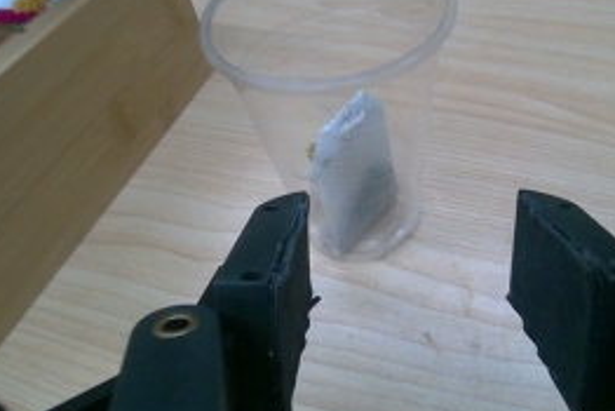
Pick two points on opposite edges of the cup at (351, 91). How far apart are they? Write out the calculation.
Actual span ≈ 6.0 cm
Edge pixels: (264, 142), (447, 36)
Span in pixels = sqrt((447 - 264)^2 + (142 - 36)^2) = 211 px
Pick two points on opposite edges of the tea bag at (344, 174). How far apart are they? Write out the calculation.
Actual span ≈ 2.6 cm
Edge pixels: (310, 180), (393, 166)
Span in pixels = sqrt((393 - 310)^2 + (180 - 166)^2) = 84 px
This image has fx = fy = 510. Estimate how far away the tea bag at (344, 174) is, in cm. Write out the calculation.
Depth = focal length * actual span / span in pixels = 510 * 2.6 / 84 = 15.8 cm
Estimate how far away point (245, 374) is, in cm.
7.3
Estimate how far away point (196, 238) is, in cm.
21.1
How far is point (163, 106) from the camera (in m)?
0.246
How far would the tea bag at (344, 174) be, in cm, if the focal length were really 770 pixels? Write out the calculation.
Depth = focal length * actual span / span in pixels = 770 * 2.6 / 84 = 23.8 cm
